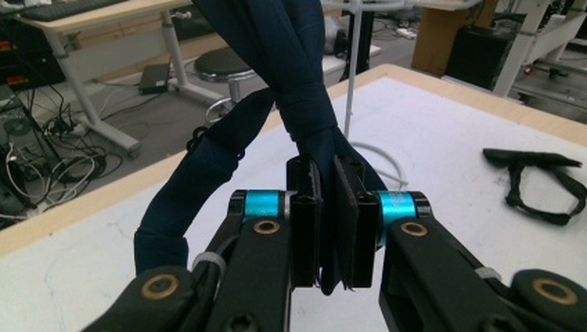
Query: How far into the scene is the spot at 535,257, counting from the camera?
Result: approx. 29 cm
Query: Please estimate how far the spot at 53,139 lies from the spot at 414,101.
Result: approx. 186 cm
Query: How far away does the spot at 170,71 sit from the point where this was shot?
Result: approx. 220 cm
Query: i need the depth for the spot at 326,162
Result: approx. 9 cm
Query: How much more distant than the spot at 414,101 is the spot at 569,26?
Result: approx. 130 cm
